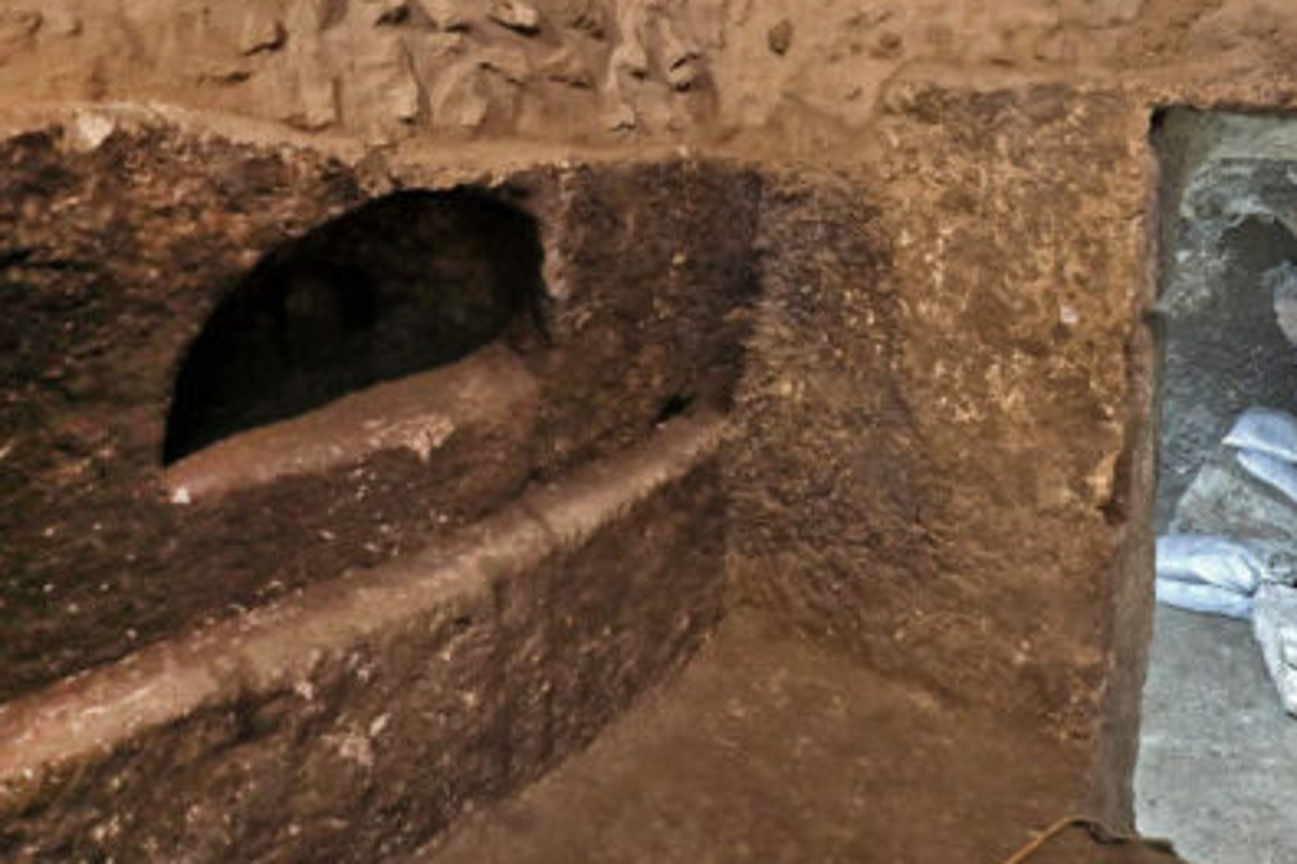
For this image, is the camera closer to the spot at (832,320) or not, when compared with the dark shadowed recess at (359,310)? No
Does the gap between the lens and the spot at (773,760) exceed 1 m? Yes
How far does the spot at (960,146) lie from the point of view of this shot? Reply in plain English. Along the camera's viewing axis, the spot at (960,146) is 2.68 m out.
